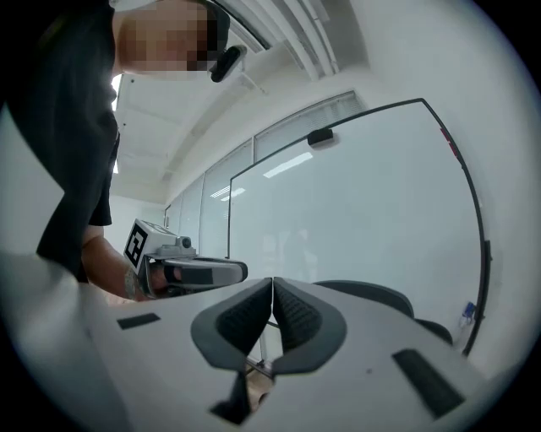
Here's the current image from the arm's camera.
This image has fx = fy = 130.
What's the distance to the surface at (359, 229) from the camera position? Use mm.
383
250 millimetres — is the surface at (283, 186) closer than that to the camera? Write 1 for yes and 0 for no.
0
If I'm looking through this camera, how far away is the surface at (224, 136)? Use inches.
67.7
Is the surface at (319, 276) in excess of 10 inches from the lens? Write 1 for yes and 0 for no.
1
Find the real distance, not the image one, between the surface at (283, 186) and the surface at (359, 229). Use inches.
14.9
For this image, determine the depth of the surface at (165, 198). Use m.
3.303
